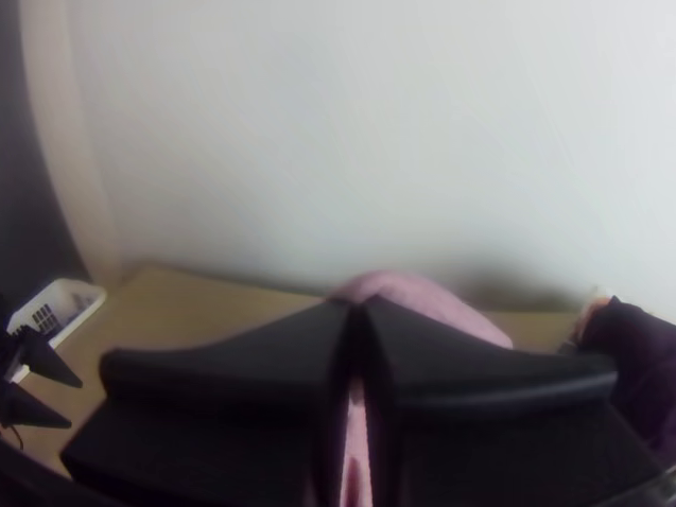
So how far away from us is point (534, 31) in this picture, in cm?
43.9 cm.
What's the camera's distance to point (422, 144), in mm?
621 mm.
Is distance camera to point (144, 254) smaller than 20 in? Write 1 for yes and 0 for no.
0
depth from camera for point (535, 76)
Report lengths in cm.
48.0 cm.
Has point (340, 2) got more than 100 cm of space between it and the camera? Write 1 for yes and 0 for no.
0
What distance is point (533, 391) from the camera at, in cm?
3.8 cm.
